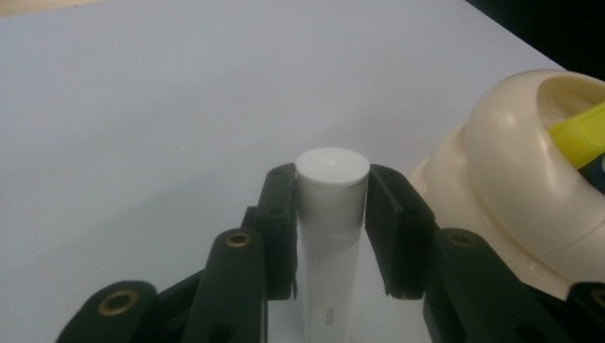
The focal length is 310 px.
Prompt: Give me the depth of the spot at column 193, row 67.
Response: I'd say 8.7 in.

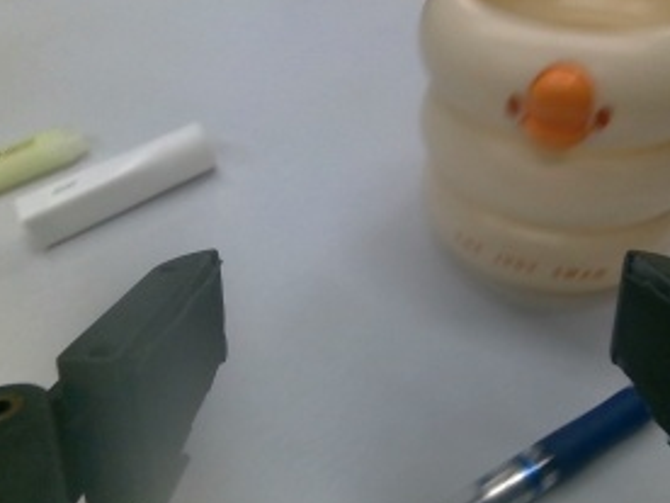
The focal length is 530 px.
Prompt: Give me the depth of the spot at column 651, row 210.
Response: I'd say 6.2 in.

